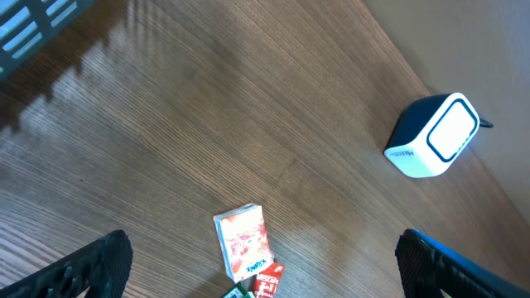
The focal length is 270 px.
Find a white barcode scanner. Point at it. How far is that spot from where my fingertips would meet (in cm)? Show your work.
Where the fingertips would meet: pixel (263, 244), depth ~ 9.5 cm
White barcode scanner: pixel (439, 122), depth ~ 39.1 cm
Forward = object depth - fingertip depth = 39.1 - 9.5 = 29.6 cm
Right of the fingertips ~ 25.4 cm
Down from the fingertips ~ -7.3 cm
Total distance = sqrt(forward**2 + right**2 + down**2) = sqrt(29.6**2 + 25.4**2 + (-7.3)**2) = 39.7 cm
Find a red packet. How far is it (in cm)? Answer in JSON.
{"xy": [267, 278], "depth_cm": 33.2}
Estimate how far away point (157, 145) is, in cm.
28.5
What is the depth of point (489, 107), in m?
0.481
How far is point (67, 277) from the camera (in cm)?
6.6
